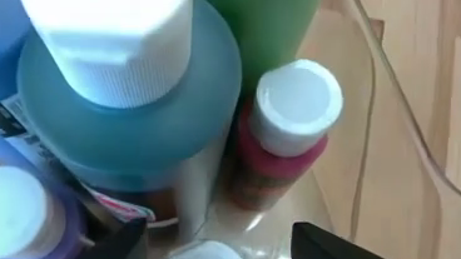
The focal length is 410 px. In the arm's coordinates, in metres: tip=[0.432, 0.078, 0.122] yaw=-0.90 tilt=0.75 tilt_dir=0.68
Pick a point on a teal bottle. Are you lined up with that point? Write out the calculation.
Teal bottle: pixel (124, 100)
Where the gripper would land if it went straight down: (220, 240)
Gap right in the picture ≈ -0.021 m
Gap up in the picture ≈ 0.017 m
Picture right, in the arm's axes = (cos(yaw), sin(yaw)) = (cos(-0.90), sin(-0.90)) = (0.622, -0.783)
Picture up, in the arm's axes = (-sin(yaw), cos(yaw)) = (0.783, 0.622)
Move = gap right · picture right + gap up · picture up = -0.021 · (0.622, -0.783) + 0.017 · (0.783, 0.622) = (0.000, 0.027) m
Goal = tip + move = (0.432, 0.078) + (0.000, 0.027) = (0.432, 0.105) m
Distance to move = √(0.000² + 0.027²) = 0.027 m
Lined up (within 0.02 m)? 0.027 ≥ 0.02, so no
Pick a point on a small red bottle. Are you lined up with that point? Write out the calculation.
Small red bottle: pixel (282, 143)
Where the gripper would land if it went straight down: (220, 240)
Gap right in the picture ≈ 0.022 m
Gap up in the picture ≈ 0.034 m
Picture right, in the arm's axes = (cos(yaw), sin(yaw)) = (cos(-0.90), sin(-0.90)) = (0.622, -0.783)
Picture up, in the arm's axes = (-sin(yaw), cos(yaw)) = (0.783, 0.622)
Move = gap right · picture right + gap up · picture up = 0.022 · (0.622, -0.783) + 0.034 · (0.783, 0.622) = (0.040, 0.004) m
Goal = tip + move = (0.432, 0.078) + (0.040, 0.004) = (0.472, 0.082) m
Distance to move = √(0.040² + 0.004²) = 0.040 m
Lined up (within 0.02 m)? 0.040 ≥ 0.02, so no
